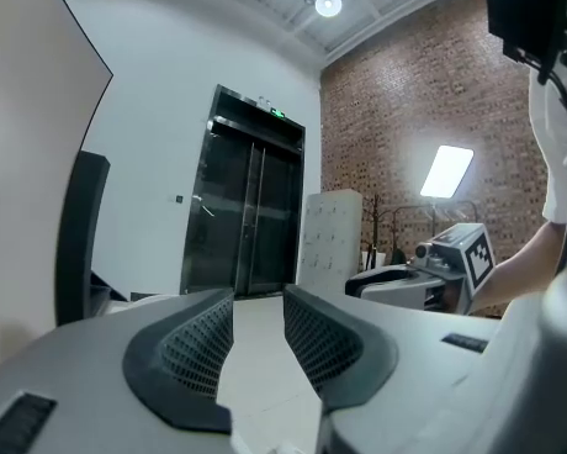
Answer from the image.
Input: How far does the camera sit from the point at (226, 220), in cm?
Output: 269.9
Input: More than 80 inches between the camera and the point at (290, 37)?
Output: yes
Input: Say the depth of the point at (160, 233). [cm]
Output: 199.5
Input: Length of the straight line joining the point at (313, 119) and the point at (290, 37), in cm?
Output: 217.8
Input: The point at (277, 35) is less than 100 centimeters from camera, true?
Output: no
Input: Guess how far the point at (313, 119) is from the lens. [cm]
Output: 369.3
